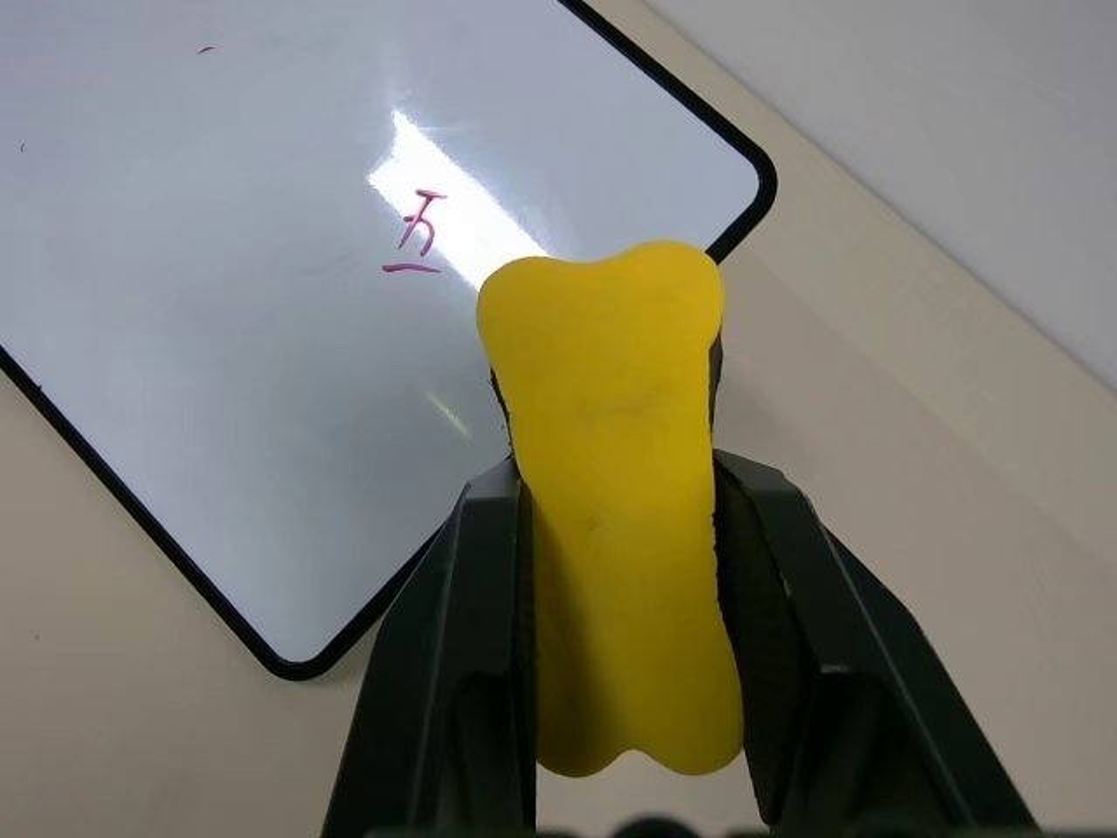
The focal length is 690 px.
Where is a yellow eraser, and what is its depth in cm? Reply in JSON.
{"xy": [599, 344], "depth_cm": 8.9}
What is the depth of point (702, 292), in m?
0.095
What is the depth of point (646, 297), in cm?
9.3
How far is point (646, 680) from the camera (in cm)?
8.3
